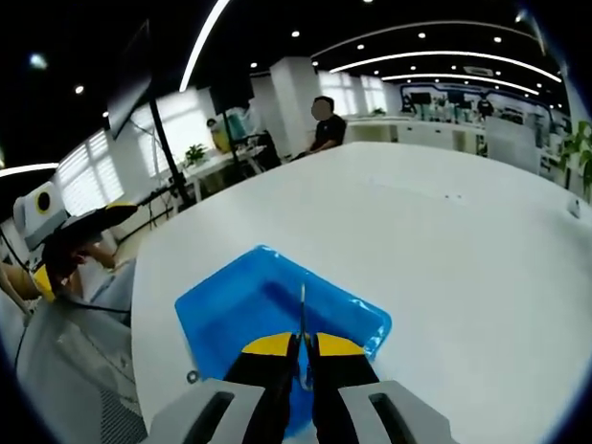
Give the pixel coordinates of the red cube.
No red cube visible.
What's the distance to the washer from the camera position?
5.4 inches.
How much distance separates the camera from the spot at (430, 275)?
7.5 inches.
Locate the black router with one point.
Not visible.
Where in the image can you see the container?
(252, 307)
